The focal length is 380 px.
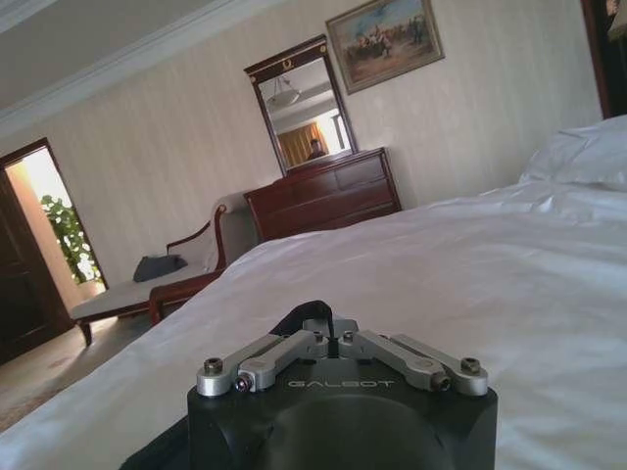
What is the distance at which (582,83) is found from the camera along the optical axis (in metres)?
2.752

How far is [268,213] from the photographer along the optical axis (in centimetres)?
304.5

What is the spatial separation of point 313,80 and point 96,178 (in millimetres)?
2407

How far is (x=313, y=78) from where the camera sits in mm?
3140

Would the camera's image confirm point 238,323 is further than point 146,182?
No

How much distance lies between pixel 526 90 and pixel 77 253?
4.866 metres

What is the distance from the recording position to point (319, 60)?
3.096 m

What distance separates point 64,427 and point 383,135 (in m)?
3.007

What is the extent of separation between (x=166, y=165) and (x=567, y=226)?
3.567 metres

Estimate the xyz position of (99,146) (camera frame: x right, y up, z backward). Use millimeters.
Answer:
(-2078, 907, -3776)

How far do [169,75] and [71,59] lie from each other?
823 millimetres

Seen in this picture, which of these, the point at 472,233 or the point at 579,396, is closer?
the point at 579,396

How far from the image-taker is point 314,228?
9.769ft

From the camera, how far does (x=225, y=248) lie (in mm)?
2941

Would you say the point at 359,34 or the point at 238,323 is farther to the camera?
the point at 359,34

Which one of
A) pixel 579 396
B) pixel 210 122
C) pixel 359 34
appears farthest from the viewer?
pixel 210 122

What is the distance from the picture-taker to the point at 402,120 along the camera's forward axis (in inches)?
121.78

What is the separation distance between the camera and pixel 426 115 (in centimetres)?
304.3

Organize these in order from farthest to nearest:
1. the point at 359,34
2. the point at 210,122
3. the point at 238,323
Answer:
1. the point at 210,122
2. the point at 359,34
3. the point at 238,323

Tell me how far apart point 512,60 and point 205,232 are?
290.1 centimetres

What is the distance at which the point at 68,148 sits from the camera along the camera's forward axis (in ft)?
12.661

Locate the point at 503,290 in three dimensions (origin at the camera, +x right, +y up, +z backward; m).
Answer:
(0.250, -0.068, -0.497)

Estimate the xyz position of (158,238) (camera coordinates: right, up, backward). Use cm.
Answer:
(-152.1, -0.4, -385.6)
